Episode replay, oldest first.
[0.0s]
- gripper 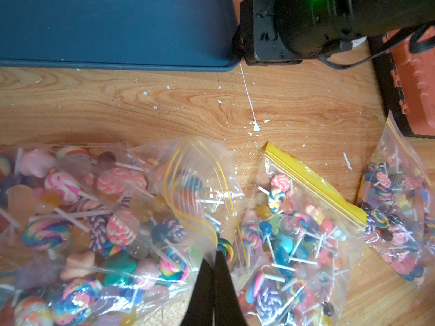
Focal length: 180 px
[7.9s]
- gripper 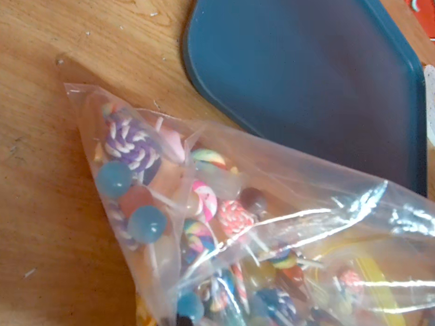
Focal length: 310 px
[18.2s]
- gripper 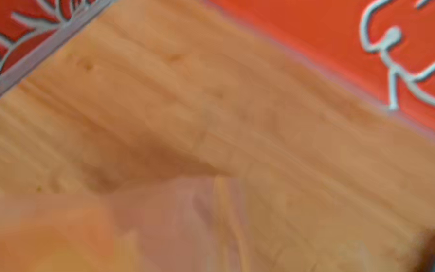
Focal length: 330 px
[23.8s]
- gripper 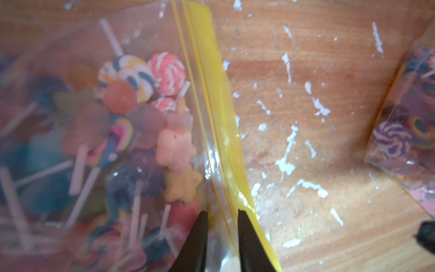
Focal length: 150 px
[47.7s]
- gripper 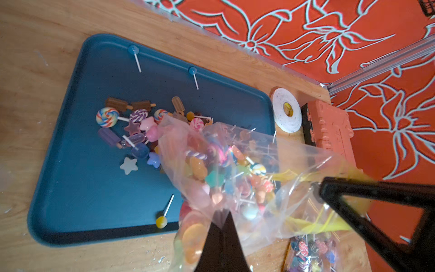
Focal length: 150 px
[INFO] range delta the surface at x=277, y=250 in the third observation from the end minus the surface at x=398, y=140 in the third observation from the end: -9.4 cm
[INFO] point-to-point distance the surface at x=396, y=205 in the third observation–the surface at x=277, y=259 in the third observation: 12.5 cm
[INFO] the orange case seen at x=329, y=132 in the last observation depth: 42.0 cm
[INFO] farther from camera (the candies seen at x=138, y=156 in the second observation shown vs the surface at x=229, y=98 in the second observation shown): the surface at x=229, y=98 in the second observation shown
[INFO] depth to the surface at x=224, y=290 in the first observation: 7.0 cm
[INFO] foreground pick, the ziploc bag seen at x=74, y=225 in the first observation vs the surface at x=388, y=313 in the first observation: the ziploc bag seen at x=74, y=225 in the first observation
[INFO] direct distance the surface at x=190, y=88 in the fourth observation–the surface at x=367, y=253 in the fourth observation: 20.8 cm
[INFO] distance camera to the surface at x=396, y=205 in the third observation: 32.0 cm
